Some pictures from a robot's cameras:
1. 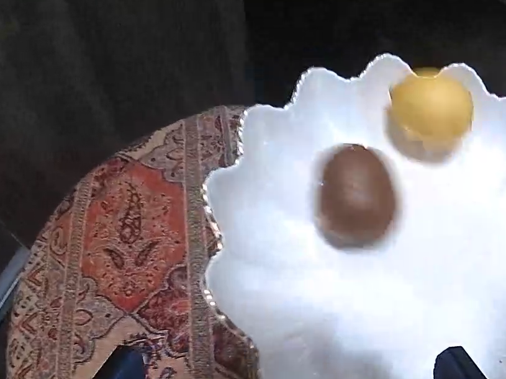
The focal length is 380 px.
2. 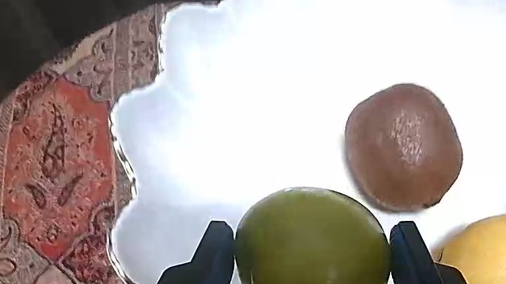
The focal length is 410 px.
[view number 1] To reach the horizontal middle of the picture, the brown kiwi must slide left.
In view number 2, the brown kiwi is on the right.
